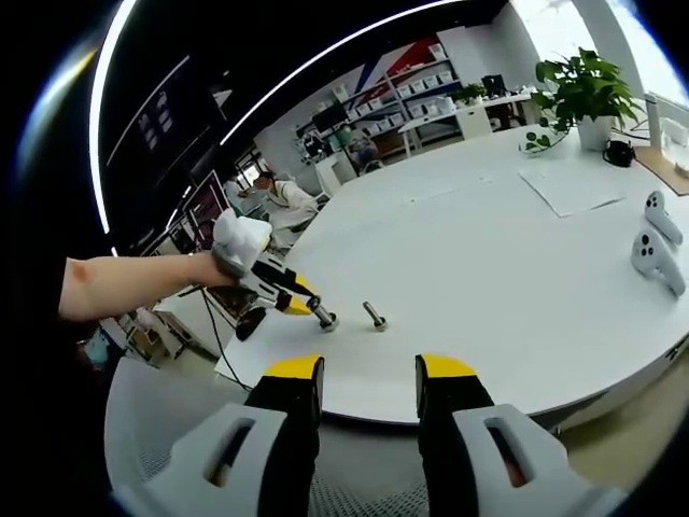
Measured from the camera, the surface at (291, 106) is 4.469 metres away.
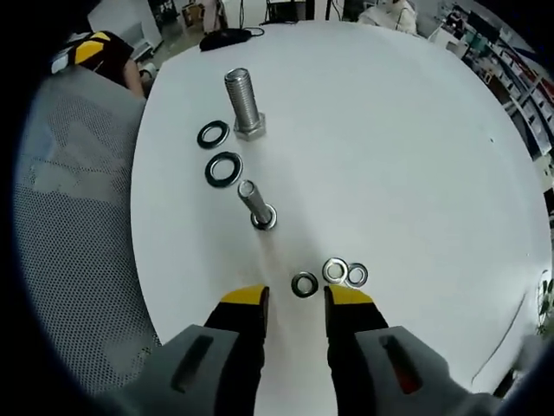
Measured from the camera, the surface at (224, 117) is 0.172 metres away.
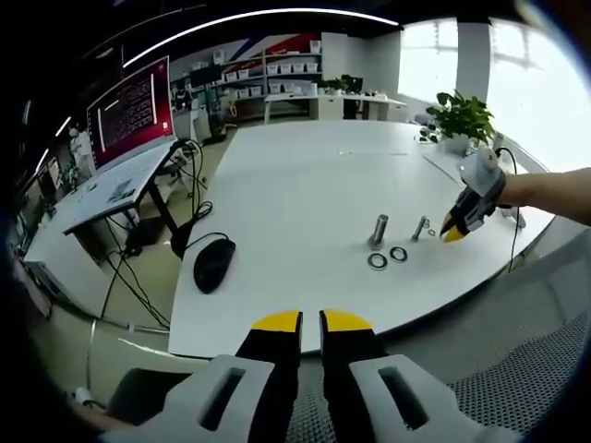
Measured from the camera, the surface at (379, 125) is 1.038 metres away.
